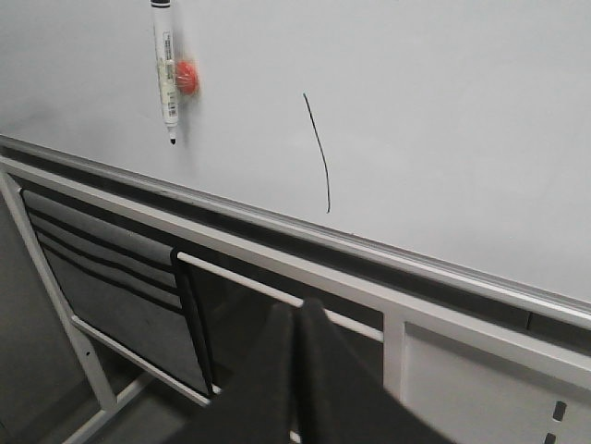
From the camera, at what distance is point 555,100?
26.6 cm

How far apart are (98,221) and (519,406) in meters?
0.586

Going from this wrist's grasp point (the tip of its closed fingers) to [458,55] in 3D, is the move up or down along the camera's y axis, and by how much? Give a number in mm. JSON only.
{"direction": "up", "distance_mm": 129}

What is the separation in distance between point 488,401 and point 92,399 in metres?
1.149

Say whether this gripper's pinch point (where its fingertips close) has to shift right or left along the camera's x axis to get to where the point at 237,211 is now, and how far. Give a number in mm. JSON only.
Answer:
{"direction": "left", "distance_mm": 65}

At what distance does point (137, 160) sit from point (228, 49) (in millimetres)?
219

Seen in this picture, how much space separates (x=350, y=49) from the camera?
320mm

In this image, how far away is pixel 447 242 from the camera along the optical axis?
348 mm

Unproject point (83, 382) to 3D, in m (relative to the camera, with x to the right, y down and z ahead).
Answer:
(-0.571, 0.450, 1.208)

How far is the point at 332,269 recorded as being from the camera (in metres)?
0.443

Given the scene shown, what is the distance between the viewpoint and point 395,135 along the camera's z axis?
33.0 cm

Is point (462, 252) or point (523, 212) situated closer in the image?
point (523, 212)

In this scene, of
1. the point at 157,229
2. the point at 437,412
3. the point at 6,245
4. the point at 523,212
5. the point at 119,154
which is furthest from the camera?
the point at 6,245

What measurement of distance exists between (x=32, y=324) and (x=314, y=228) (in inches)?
35.73

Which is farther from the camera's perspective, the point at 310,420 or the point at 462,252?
the point at 462,252

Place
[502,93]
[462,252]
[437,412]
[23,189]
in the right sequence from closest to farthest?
1. [502,93]
2. [462,252]
3. [437,412]
4. [23,189]

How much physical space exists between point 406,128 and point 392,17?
0.242 ft

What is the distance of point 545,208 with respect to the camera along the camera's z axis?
0.975 feet

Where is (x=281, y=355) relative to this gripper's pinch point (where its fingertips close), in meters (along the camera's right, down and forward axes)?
(-0.004, -0.005, -0.032)

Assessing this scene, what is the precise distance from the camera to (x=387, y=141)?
1.103ft

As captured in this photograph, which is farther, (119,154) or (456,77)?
(119,154)

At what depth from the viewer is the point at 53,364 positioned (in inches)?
44.13

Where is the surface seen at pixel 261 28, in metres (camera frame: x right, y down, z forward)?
(-0.029, -0.143, 0.353)

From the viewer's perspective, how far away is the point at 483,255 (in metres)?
0.337

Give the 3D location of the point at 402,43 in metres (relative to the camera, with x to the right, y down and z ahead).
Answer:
(0.068, -0.111, 0.299)

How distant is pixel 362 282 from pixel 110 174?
1.178 feet

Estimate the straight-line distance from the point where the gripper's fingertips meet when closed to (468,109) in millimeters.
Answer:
230
